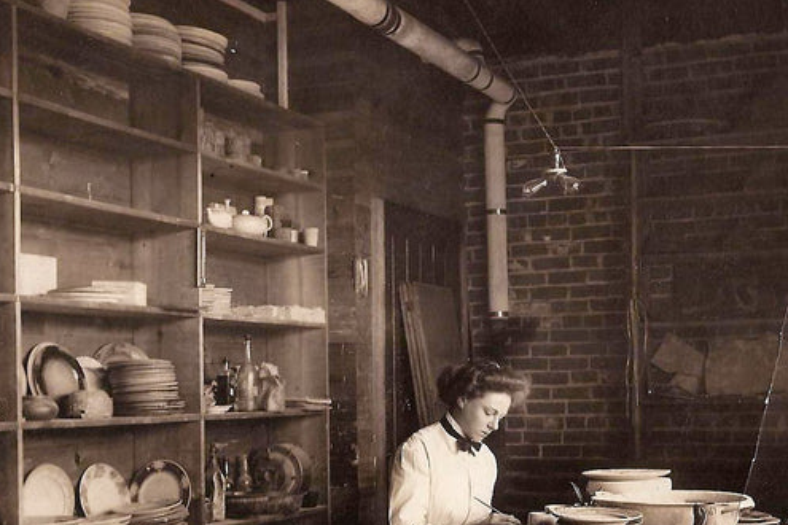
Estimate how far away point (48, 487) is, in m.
4.31
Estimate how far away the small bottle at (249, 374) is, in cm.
516.4
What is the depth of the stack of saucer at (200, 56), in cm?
482.0
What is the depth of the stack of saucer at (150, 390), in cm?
443.8
